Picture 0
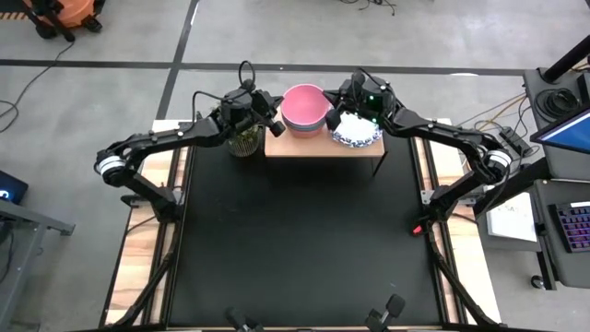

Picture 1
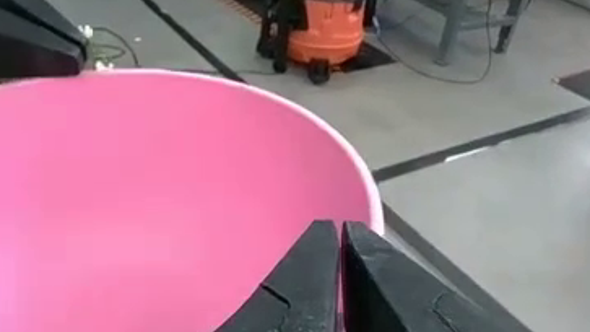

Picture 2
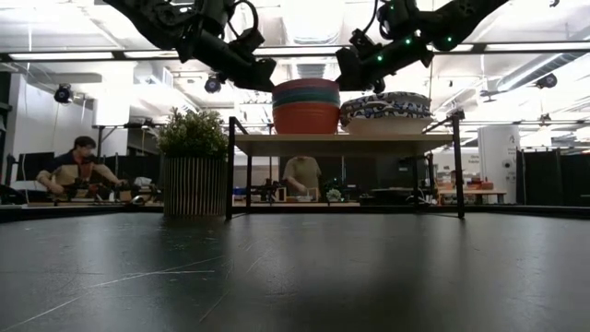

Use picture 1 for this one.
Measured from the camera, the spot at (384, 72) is 10.1 feet away.
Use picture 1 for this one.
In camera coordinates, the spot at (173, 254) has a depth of 0.7 feet.
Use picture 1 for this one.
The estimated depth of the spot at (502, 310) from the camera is 5.5 feet.
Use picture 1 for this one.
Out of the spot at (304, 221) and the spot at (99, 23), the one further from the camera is the spot at (99, 23).
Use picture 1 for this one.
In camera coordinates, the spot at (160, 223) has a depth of 0.7 feet.
